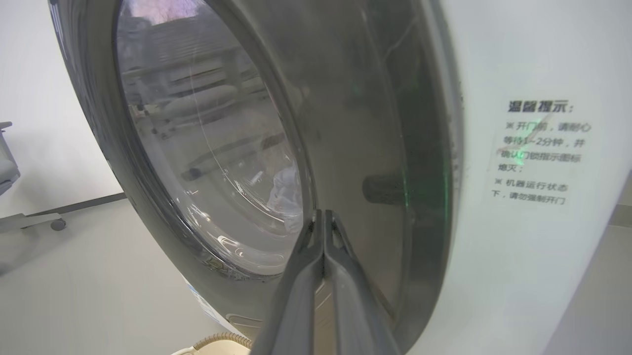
**Question:** Based on this photo, what's the distance between the surface at [63, 177] and the surface at [76, 193] in m? Answer in JSON.
**Answer:** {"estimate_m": 0.11}

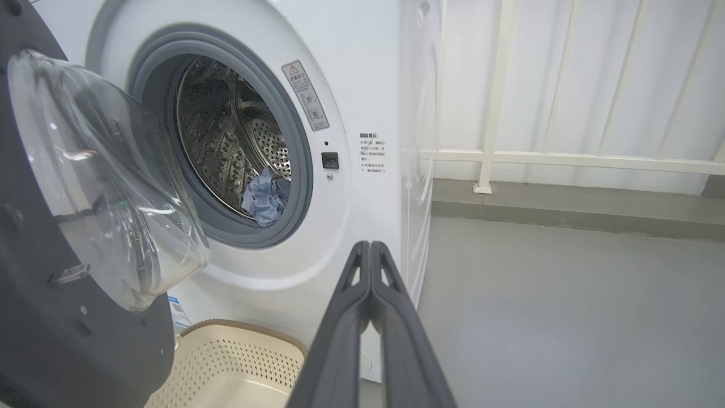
**Question:** Based on this photo, what's the distance between the surface at [229, 183] and the surface at [512, 78] in m? Answer in JSON.
**Answer:** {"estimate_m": 0.93}

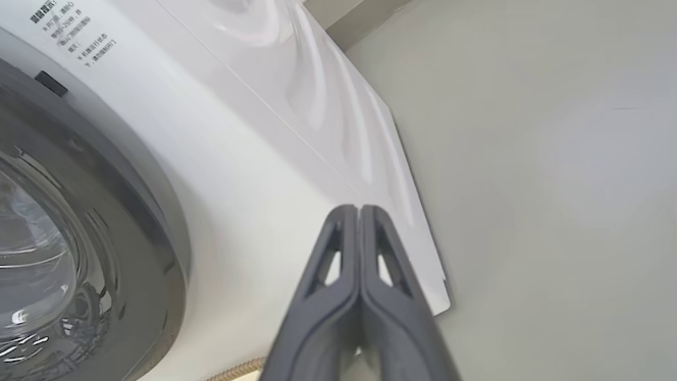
**Question:** Based on this photo, what's the distance between the surface at [298, 38] and the surface at [583, 333] in m? Answer in JSON.
**Answer:** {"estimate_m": 0.42}

